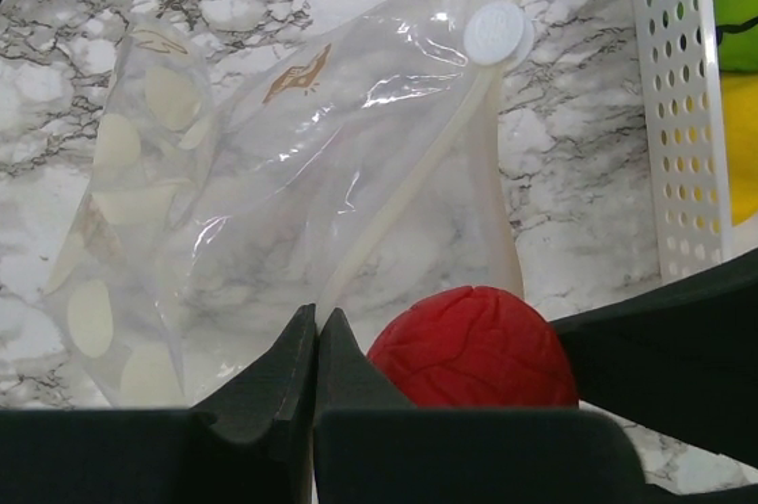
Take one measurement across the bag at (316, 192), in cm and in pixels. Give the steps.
Physical size ≈ 27.8 cm
Edge pixels: (71, 229), (497, 165)
Apparent size = √((497 - 71)² + (229 - 165)²) = 431 px
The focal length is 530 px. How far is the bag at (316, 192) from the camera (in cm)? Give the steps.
Depth = focal length · physical size / apparent size = 530 · 27.8 / 431 = 34.2 cm
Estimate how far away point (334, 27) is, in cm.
32.0
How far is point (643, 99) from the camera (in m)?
0.311
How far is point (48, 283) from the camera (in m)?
0.359
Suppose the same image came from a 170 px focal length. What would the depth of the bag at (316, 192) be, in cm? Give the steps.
Depth = focal length · physical size / apparent size = 170 · 27.8 / 431 = 11.0 cm
